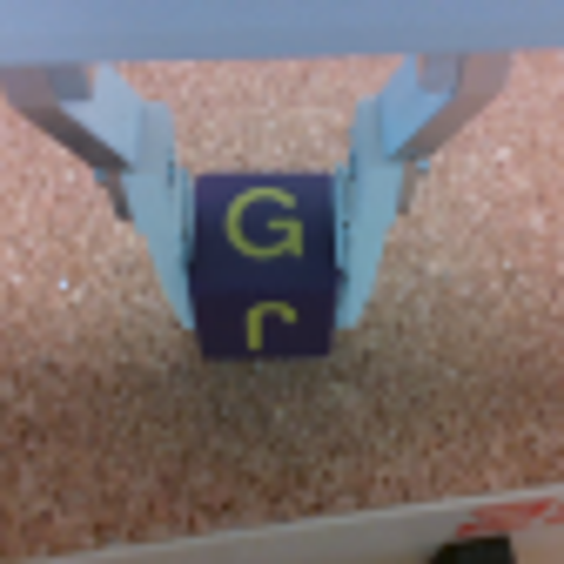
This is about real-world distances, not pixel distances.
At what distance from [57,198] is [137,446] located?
93mm

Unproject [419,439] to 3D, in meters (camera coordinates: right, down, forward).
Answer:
(0.036, 0.043, 0.195)

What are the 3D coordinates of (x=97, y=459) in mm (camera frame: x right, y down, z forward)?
(-50, 47, 187)

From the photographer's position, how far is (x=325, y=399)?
0.655 ft

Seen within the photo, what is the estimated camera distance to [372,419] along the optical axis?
197 mm

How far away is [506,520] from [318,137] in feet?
0.466

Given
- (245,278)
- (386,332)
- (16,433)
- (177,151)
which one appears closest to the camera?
(245,278)

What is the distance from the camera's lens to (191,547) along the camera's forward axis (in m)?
0.180

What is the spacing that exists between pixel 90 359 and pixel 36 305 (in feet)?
0.084

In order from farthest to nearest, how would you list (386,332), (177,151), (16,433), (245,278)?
(177,151)
(386,332)
(16,433)
(245,278)

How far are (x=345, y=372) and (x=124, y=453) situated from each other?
0.214ft

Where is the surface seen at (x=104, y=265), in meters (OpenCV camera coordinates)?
(-0.058, -0.006, 0.222)

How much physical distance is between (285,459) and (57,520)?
59 mm

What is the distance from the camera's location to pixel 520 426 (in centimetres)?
19.8

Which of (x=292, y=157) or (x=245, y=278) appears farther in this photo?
(x=292, y=157)

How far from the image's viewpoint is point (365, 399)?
200 mm

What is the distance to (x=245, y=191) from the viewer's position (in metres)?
0.178

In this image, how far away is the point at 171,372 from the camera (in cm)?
20.2

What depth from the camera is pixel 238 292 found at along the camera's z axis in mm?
169

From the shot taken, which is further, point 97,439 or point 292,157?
point 292,157

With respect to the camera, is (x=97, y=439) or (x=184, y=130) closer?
(x=97, y=439)

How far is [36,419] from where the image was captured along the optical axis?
193 mm

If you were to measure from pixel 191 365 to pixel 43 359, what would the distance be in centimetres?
4.2
